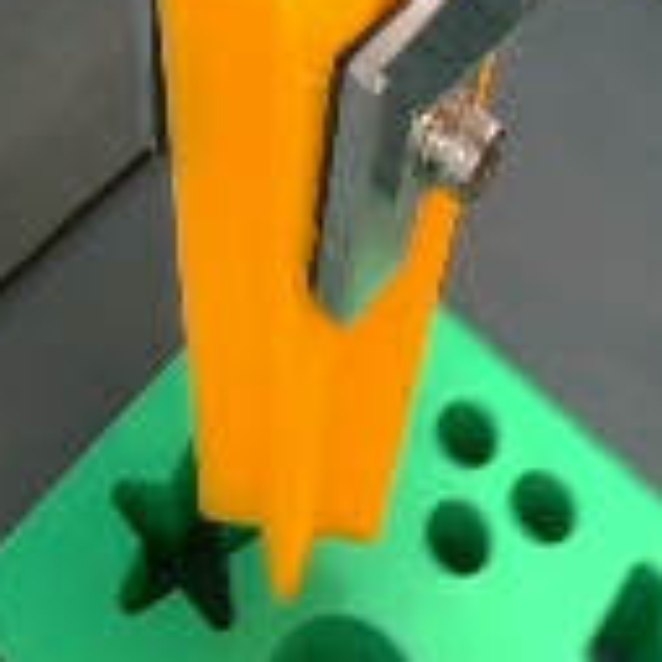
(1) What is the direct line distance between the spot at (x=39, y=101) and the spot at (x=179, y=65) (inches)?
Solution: A string stretched from the spot at (x=39, y=101) to the spot at (x=179, y=65) would measure 10.9 in.
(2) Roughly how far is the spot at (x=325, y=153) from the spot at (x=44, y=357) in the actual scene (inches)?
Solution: The real-world distance between the spot at (x=325, y=153) and the spot at (x=44, y=357) is approximately 10.6 in.
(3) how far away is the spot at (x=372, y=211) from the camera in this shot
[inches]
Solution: The picture puts the spot at (x=372, y=211) at a depth of 4.9 in.
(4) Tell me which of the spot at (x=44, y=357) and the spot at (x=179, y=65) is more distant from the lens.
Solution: Of the spot at (x=44, y=357) and the spot at (x=179, y=65), the more distant from the viewpoint is the spot at (x=44, y=357).
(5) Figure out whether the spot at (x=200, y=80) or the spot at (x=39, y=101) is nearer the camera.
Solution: When the spot at (x=39, y=101) and the spot at (x=200, y=80) are compared by distance to the camera, the closer is the spot at (x=200, y=80).
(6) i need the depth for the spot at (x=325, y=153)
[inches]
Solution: The distance from the camera to the spot at (x=325, y=153) comes out to 5.0 in.
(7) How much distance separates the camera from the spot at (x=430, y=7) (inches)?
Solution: The depth of the spot at (x=430, y=7) is 4.7 in.
